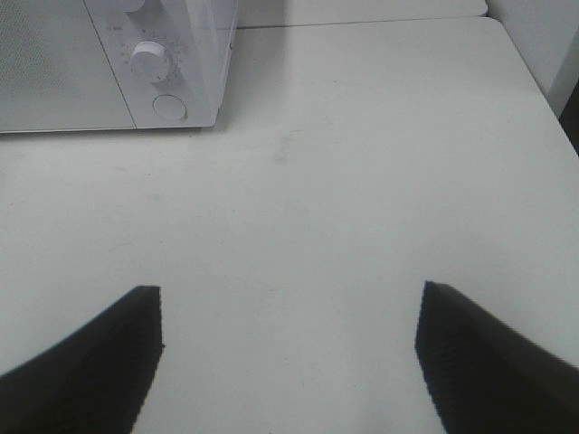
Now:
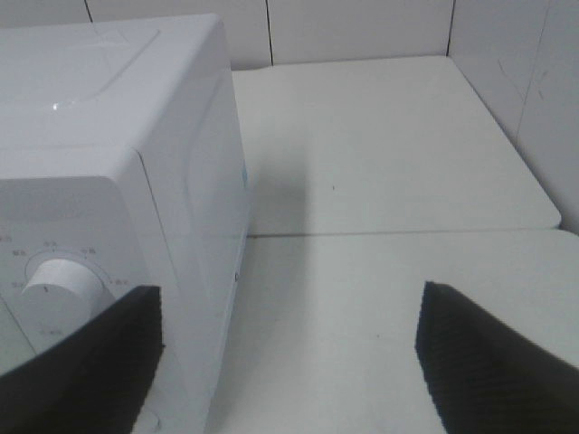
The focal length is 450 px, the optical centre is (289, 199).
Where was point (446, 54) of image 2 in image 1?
out of view
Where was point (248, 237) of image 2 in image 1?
[238, 26]
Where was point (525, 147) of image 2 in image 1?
out of view
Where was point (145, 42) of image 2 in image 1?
out of view
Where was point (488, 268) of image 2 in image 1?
[424, 42]
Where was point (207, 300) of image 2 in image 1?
[212, 36]
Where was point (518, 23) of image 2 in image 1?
out of view
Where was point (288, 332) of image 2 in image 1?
[270, 82]
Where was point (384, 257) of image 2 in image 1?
[345, 38]
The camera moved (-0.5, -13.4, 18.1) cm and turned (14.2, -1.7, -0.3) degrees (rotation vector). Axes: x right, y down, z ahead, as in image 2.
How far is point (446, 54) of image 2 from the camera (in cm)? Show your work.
Match in image 1: out of view, so can't triangulate
Depth by eye ≈ 102.9 cm
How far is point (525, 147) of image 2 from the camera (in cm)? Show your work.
Match in image 1: out of view, so can't triangulate
Depth by eye ≈ 65.7 cm
